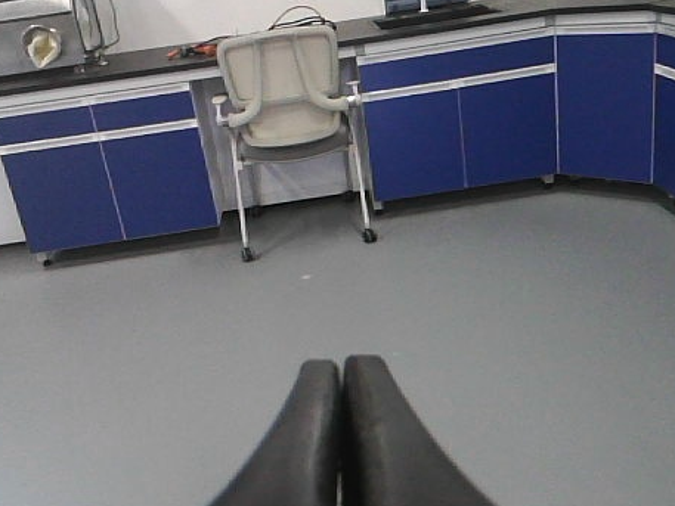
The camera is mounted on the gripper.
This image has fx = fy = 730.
depth reading for the spot at pixel (x=170, y=376) - 7 feet.
the pale chair at pixel (x=285, y=86) range from camera - 8 feet.
farther-by the spot at pixel (x=163, y=143) vs the spot at pixel (x=129, y=425) - 3 feet.
nearer item, the spot at pixel (x=248, y=87) vs the spot at pixel (x=129, y=14) - The spot at pixel (x=248, y=87).
